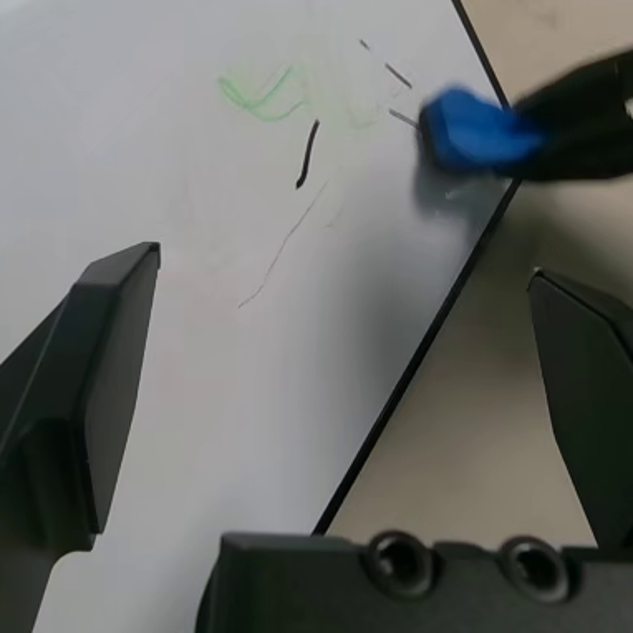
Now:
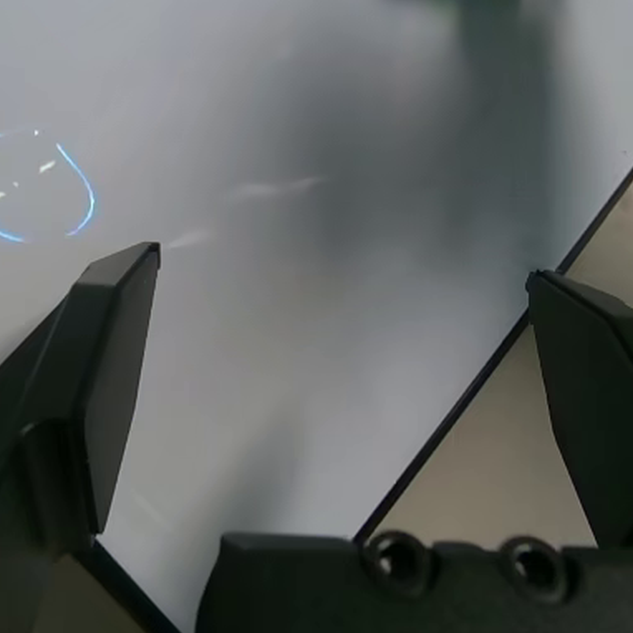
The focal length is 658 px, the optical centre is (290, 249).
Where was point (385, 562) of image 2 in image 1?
on the gripper
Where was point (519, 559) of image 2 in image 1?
on the gripper
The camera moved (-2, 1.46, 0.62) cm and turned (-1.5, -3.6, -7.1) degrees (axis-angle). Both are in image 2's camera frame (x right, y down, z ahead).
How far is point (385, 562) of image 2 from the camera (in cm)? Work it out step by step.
Match in image 1: it moves with the camera, so can't triangulate
Estimated depth ~ 6.2 cm
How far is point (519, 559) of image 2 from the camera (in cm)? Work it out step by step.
Match in image 1: it moves with the camera, so can't triangulate
Estimated depth ~ 6.2 cm
